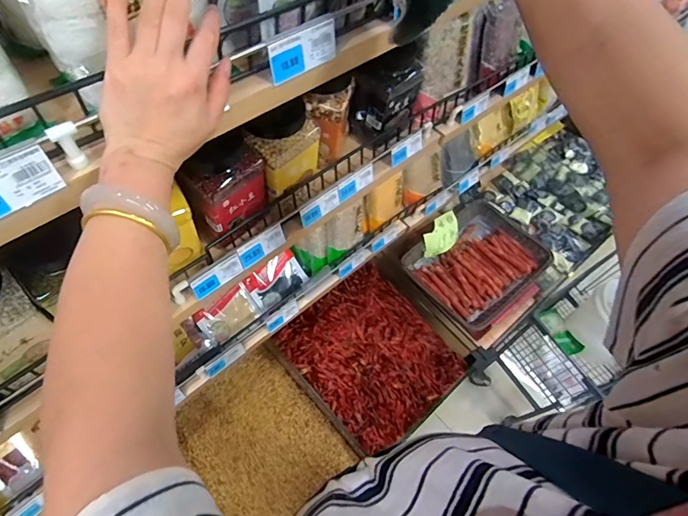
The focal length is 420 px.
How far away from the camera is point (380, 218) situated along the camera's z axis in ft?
3.334

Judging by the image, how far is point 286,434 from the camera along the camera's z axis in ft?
3.588

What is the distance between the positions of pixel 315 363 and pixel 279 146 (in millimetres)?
688

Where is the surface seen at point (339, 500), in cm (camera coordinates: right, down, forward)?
(-0.4, 16.3, 28.2)

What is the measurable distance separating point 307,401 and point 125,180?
0.957 metres

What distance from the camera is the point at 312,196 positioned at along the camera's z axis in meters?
0.715

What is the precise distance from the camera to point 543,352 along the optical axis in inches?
55.77

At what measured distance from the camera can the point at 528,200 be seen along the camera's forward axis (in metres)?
1.663

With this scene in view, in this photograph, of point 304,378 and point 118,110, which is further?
point 304,378

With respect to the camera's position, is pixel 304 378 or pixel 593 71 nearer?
pixel 593 71

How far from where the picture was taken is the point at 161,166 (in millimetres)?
321

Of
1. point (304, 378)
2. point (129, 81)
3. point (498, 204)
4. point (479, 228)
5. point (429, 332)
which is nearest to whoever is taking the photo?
point (129, 81)

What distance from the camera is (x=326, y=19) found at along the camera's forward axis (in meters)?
0.407

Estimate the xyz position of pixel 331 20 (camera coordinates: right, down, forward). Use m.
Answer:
(-0.013, -0.232, 0.410)

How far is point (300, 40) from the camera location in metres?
0.400

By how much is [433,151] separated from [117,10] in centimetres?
85.8

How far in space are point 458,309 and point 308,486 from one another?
24.23 inches

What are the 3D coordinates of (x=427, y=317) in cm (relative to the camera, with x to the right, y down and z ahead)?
(23.7, 17.2, 123.9)

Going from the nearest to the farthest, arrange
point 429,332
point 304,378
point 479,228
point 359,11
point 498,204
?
point 359,11, point 304,378, point 429,332, point 479,228, point 498,204

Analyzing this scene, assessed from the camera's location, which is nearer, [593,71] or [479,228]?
[593,71]

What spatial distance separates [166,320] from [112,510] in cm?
11.8

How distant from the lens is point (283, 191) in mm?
650

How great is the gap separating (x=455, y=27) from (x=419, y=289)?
27.47 inches
